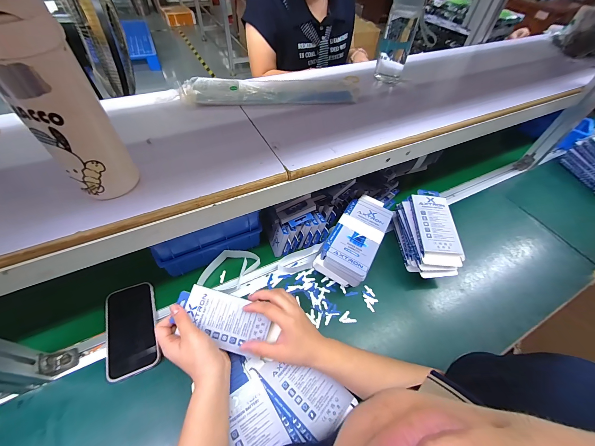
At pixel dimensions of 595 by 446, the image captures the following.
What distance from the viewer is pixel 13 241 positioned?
334 mm

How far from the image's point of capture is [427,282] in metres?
0.530

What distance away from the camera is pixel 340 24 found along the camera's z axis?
897 mm

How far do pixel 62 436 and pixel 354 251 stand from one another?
0.503 metres

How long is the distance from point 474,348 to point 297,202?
406 millimetres

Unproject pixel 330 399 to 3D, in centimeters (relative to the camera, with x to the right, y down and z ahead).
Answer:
(5.0, 26.9, 38.7)

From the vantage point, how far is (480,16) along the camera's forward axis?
75.3cm

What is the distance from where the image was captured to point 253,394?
0.382 metres

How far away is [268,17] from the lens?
79.3 centimetres

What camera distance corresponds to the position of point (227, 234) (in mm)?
479

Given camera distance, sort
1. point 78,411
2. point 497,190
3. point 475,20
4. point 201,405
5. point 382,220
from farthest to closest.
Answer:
point 475,20 → point 497,190 → point 382,220 → point 78,411 → point 201,405

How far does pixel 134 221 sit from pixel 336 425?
38.8cm

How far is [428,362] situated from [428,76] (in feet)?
3.086

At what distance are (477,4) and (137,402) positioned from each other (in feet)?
4.091

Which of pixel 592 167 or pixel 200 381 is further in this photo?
pixel 592 167

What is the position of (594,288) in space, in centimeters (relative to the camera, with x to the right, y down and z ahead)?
(84.8, 18.8, 72.6)

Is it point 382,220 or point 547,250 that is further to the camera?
point 547,250

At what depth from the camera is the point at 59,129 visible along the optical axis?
230 mm

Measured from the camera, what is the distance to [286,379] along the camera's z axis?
39.7 centimetres

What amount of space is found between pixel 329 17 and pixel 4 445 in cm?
123.6

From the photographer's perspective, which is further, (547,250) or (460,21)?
(460,21)

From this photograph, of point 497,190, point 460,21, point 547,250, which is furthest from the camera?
point 460,21

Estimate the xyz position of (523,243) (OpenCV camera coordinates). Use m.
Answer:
(0.527, 0.049, 0.594)
